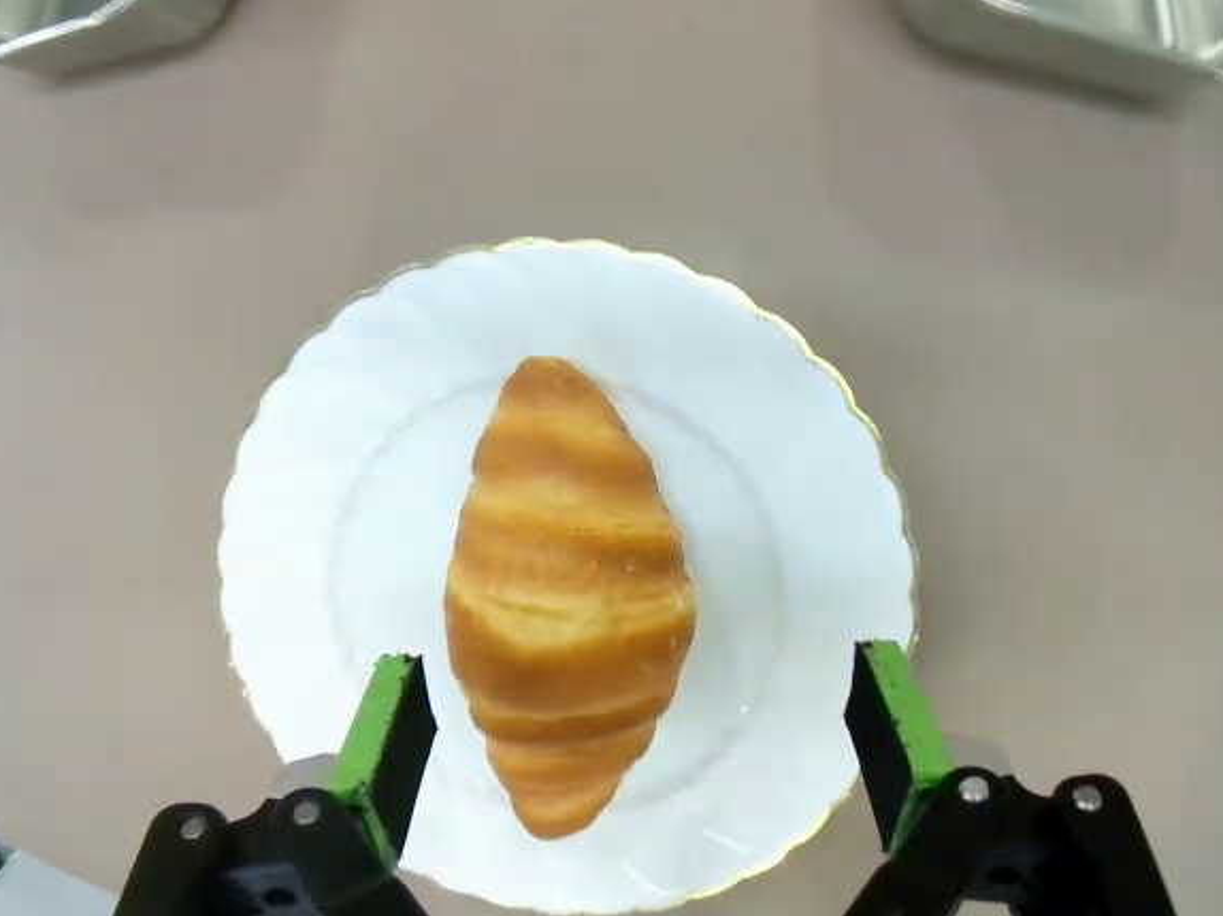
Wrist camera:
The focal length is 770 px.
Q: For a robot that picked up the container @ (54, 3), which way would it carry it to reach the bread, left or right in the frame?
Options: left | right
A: right
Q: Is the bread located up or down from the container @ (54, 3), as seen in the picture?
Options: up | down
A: down
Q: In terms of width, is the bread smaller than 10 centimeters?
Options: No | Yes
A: Yes
